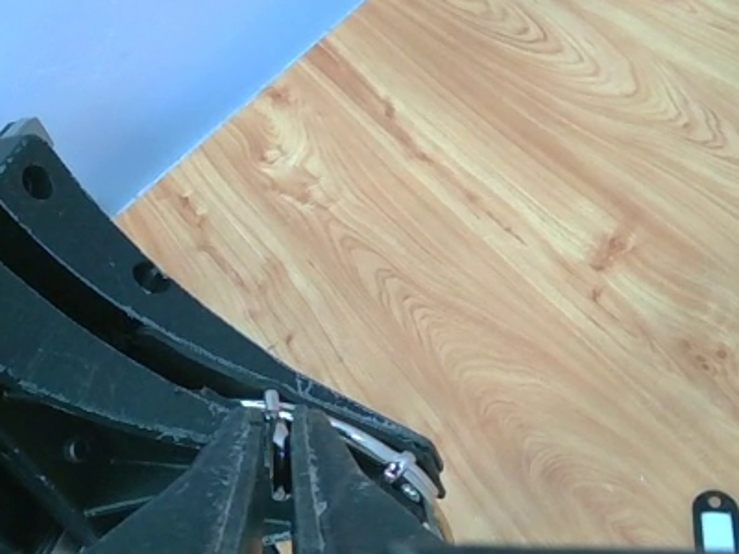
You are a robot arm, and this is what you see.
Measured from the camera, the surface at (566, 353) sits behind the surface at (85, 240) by 33.1 centimetres.
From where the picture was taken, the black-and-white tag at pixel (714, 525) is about 42.6 centimetres away.
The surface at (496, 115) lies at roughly 59.8 centimetres from the camera.
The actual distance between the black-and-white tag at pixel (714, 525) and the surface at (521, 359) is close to 14.0 centimetres.
